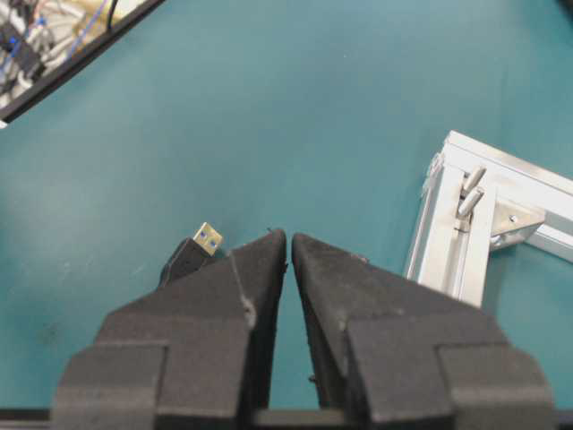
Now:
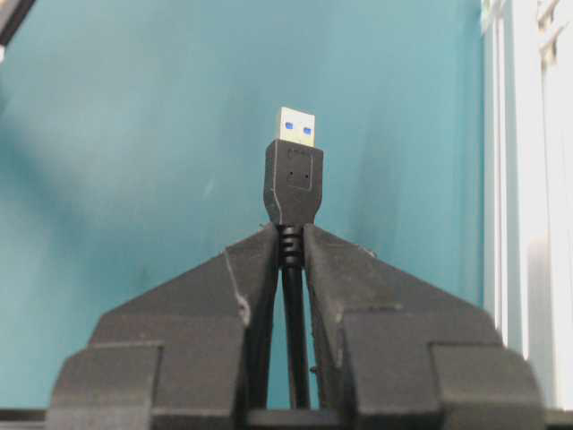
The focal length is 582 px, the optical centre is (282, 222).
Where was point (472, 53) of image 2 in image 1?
[407, 214]
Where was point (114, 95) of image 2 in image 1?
[81, 180]
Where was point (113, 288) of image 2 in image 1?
[16, 336]
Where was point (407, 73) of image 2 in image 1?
[344, 218]
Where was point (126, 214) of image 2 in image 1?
[53, 276]
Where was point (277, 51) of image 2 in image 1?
[234, 177]
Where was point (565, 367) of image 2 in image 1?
out of view
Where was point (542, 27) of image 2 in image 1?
[463, 200]
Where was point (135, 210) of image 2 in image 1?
[62, 275]
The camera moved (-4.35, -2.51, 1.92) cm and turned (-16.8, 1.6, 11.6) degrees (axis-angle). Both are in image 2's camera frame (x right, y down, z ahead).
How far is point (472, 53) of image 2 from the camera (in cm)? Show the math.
In image 1: (407, 214)
Lens distortion: small
With the camera's turn undone = (407, 214) rotated by (16.8, -1.6, -11.6) degrees = (374, 14)
Disparity in x = 374 - 472 = -98 px
Pixels from centre = 374 - 282 = 92 px
Depth = (focal length × move right - pixels from centre × move ahead) / disparity = (582 × (-4.35) - 92 × 1.92) / (-98) = (-2531.7 - 176.64) / (-98) = -2708.34 / (-98) = 27.6 cm
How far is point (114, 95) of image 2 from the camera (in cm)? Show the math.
In image 1: (81, 180)
Lens distortion: small
With the camera's turn undone = (81, 180) rotated by (16.8, -1.6, -11.6) degrees = (28, 47)
Disparity in x = 28 - 114 = -86 px
Pixels from centre = 28 - 282 = -254 px
Depth = (focal length × move right - pixels from centre × move ahead) / disparity = (582 × (-4.35) - (-254) × 1.92) / (-86) = (-2531.7 - (-487.68)) / (-86) = -2044.02 / (-86) = 23.8 cm
